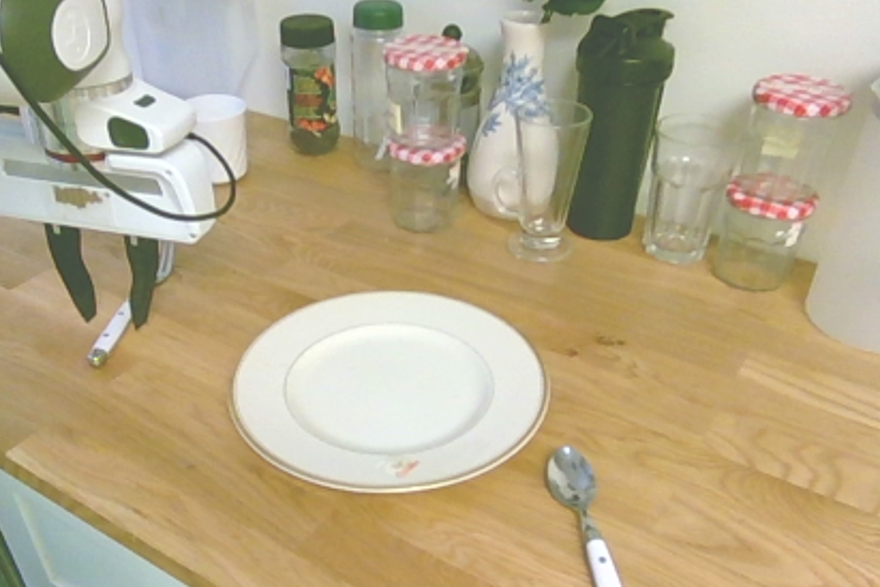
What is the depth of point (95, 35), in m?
0.559
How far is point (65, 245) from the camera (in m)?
0.723
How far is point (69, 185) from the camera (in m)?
0.680
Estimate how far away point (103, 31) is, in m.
0.570
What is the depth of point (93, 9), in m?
0.552
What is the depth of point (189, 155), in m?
0.660
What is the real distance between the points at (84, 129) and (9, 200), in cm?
12.6
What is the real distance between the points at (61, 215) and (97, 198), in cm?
4.2
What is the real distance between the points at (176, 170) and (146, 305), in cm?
14.5
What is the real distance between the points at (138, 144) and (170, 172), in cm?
3.0
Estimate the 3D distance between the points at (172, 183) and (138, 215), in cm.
5.1
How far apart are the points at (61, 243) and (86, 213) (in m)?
0.051
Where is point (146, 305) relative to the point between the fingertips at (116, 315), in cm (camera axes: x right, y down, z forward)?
3.6, -0.7, -2.9
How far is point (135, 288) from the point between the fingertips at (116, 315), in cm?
5.2
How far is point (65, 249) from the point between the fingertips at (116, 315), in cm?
7.5
